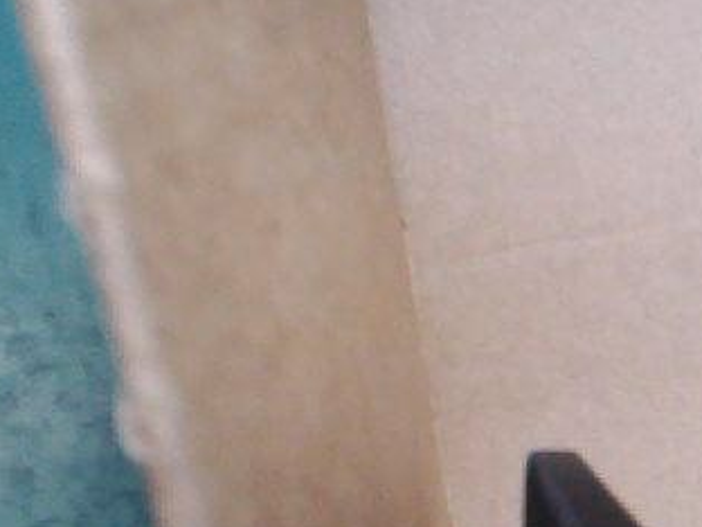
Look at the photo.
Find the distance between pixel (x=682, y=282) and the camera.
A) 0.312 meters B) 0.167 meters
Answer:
B)
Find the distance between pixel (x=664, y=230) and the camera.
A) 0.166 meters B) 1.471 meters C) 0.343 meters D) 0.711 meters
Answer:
A)
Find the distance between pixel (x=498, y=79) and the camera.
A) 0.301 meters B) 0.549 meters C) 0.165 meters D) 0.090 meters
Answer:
C)
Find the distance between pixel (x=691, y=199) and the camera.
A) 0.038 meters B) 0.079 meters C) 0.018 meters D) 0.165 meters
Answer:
D)
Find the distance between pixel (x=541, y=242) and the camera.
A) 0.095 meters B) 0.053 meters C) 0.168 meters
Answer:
C)
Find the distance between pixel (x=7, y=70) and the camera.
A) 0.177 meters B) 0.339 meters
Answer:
A)
